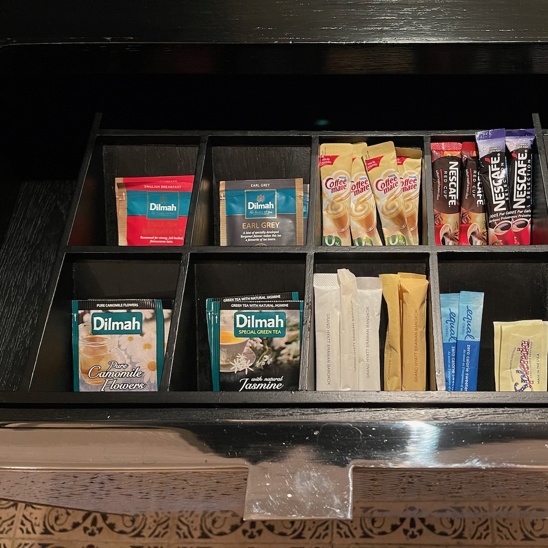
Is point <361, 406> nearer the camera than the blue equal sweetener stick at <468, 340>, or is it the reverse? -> Point <361, 406>.
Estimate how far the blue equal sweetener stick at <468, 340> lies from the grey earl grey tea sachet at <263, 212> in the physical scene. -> 0.212 meters
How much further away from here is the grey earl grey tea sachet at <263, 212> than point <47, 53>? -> Something like 0.111 meters.
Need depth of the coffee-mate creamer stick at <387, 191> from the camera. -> About 0.674 meters.
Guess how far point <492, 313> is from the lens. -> Its depth is about 0.647 meters.
